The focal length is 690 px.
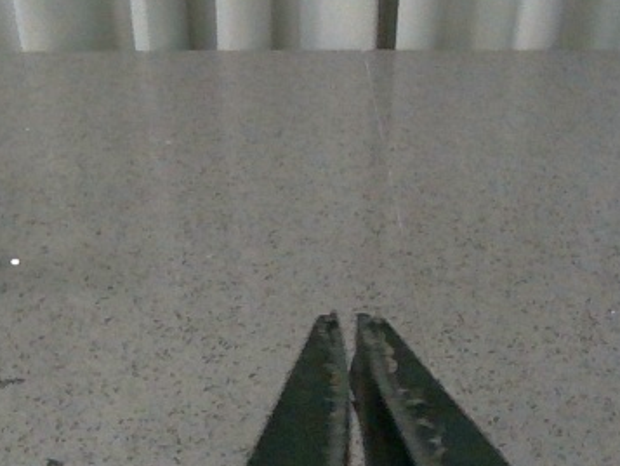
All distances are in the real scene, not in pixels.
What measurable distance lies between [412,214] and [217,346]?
16.0cm

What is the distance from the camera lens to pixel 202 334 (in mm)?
340

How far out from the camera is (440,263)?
1.290ft

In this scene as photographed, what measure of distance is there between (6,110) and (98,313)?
0.28 m

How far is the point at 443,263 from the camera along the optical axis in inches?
15.48

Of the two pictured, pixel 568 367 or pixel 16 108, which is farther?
pixel 16 108

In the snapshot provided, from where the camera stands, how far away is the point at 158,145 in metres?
0.50

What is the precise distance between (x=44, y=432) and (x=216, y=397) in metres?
0.07

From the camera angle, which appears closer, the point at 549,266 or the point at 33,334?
the point at 33,334

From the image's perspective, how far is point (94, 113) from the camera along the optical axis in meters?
0.55

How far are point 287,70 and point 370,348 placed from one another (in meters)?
0.56

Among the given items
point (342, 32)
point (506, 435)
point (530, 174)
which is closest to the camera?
point (506, 435)

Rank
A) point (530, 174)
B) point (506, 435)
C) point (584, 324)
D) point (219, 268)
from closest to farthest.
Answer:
point (506, 435)
point (584, 324)
point (219, 268)
point (530, 174)

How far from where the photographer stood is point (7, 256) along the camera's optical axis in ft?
1.27

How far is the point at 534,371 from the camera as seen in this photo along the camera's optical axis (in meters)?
0.33

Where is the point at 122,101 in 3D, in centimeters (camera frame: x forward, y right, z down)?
(56.9, -15.8, -11.1)

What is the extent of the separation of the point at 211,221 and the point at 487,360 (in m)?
0.18

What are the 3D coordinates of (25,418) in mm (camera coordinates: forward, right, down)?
(293, -121, 79)

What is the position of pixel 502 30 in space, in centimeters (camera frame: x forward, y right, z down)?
(70.7, 19.7, -20.8)

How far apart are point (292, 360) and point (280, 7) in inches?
18.33

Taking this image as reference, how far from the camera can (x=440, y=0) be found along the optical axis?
2.232ft

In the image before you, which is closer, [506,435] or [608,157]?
[506,435]

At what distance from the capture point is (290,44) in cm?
71.6
